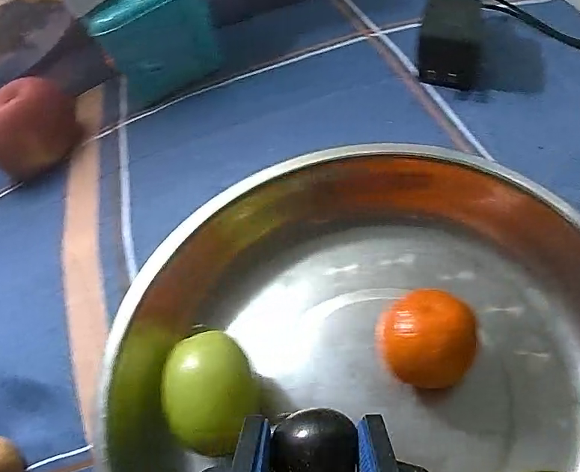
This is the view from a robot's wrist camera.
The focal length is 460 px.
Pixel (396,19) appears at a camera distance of 336mm.
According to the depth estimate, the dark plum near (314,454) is 106mm from the camera.
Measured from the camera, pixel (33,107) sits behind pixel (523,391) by 121mm.
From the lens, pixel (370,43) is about 321mm away.
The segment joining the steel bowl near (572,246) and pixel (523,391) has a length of 67mm.
